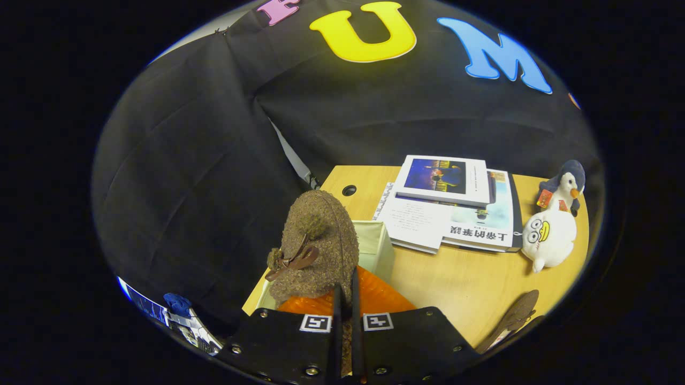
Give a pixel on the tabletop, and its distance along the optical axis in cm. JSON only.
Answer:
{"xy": [461, 283], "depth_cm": 29.0}

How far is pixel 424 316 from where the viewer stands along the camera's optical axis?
0.06 meters

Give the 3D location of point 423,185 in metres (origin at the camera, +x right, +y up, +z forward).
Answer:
(0.181, 0.040, 0.404)

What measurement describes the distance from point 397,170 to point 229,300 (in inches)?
44.98

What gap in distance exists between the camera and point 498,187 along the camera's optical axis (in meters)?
0.33

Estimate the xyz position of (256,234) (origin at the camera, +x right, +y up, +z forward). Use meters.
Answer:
(-0.486, -0.209, 0.811)

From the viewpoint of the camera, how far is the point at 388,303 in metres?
0.08

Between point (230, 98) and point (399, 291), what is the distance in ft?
3.33

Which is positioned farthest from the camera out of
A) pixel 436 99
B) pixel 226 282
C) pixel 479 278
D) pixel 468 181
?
pixel 226 282

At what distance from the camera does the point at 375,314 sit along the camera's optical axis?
0.223 ft

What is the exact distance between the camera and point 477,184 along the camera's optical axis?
0.34 m

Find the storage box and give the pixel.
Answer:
(377,243)

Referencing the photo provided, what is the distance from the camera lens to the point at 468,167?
38.0cm

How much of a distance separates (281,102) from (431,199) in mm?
741

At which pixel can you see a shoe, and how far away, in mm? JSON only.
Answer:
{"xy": [316, 246], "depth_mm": 129}

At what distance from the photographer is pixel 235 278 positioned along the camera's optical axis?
0.70 metres

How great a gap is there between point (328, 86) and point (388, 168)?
0.43 meters

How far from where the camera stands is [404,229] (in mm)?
370

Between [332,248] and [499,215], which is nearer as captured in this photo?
[332,248]

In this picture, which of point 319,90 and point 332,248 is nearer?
point 332,248
